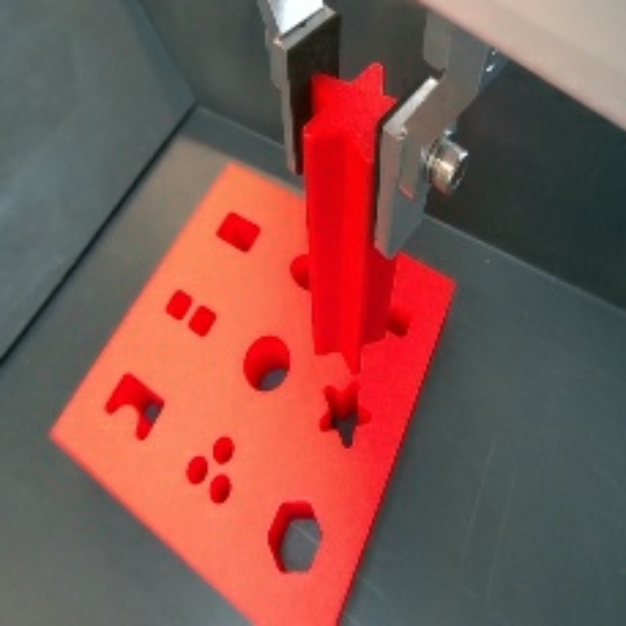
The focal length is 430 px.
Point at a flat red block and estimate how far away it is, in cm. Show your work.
Position in the image: (151, 364)
Edges: (123, 321), (389, 473)
Span in pixels = sqrt((389 - 123)**2 + (473 - 321)**2) = 306 px
Physical span ~ 22.7 cm
Depth = focal length * physical span / span in pixels = 430 * 22.7 / 306 = 31.9 cm
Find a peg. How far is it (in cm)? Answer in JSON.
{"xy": [351, 214], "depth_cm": 13.7}
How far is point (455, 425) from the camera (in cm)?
34.8
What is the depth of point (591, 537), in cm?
30.9
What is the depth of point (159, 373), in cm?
32.6
